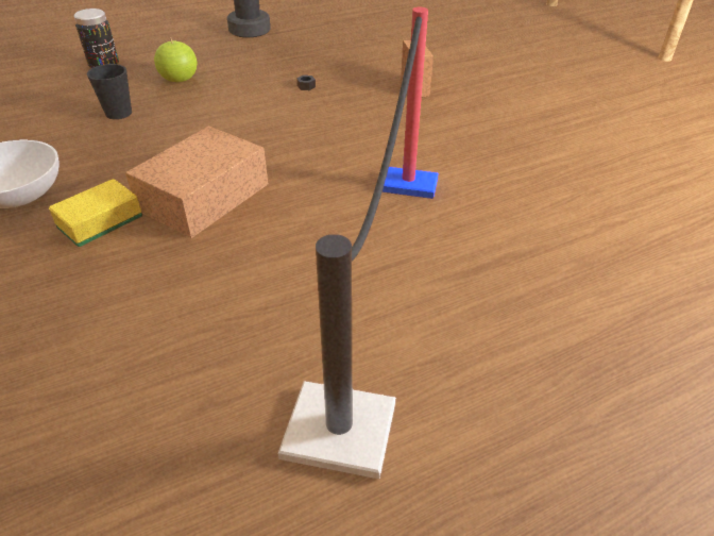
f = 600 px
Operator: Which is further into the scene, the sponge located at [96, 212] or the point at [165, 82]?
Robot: the point at [165, 82]
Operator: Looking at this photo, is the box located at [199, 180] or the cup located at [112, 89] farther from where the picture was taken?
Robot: the cup
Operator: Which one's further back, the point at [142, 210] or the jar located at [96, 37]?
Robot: the jar located at [96, 37]
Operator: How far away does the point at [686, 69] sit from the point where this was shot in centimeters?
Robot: around 125.5 cm
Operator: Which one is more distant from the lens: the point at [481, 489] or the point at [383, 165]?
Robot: the point at [383, 165]
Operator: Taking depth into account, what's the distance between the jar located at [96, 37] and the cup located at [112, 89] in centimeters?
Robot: around 22.5 cm
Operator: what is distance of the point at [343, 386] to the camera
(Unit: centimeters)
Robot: around 53.3 cm
